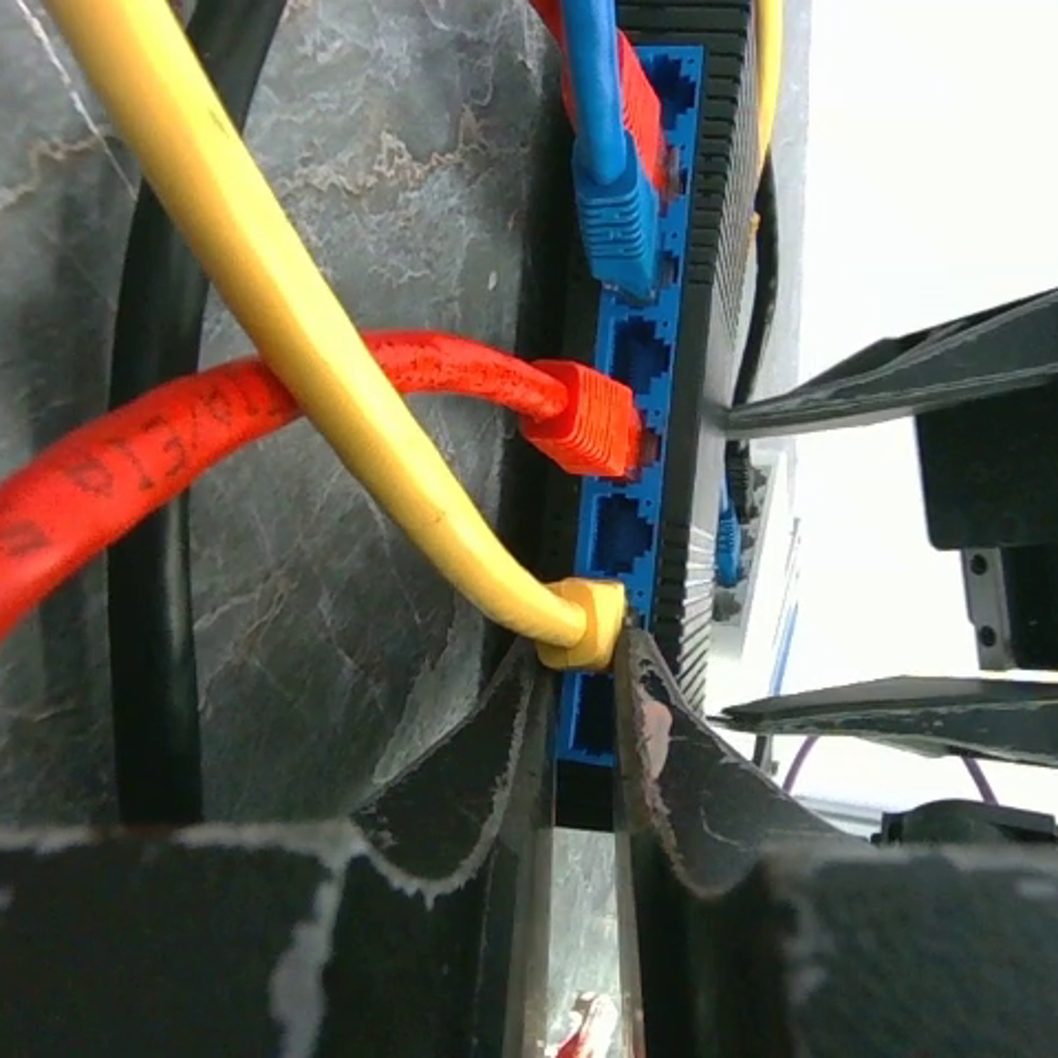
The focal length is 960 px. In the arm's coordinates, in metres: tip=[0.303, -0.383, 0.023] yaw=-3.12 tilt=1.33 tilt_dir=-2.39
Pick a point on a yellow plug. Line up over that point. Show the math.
Yellow plug: pixel (600, 624)
Spot straight below the gripper: (473, 640)
Gap right in the image: about -0.016 m (measured in the arm's xy plane; from this camera angle, the point appears right of the landing spot)
Gap up in the image: about 0.009 m
Image right, in the arm's axes = (cos(yaw), sin(yaw)) = (cos(-3.12), sin(-3.12)) = (-1.000, -0.022)
Image up, in the arm's axes = (-sin(yaw), cos(yaw)) = (0.022, -1.000)
Move = gap right * image right + gap up * image up = -0.016 * (-1.000, -0.022) + 0.009 * (0.022, -1.000) = (0.016, -0.009) m
New position = tip + move = (0.303, -0.383) + (0.016, -0.009) = (0.319, -0.392) m
Distance to move = sqrt(0.016^2 + (-0.009)^2) = 0.018 m
Lined up before the move (within 0.02 m)? 0.018 < 0.02, so yes
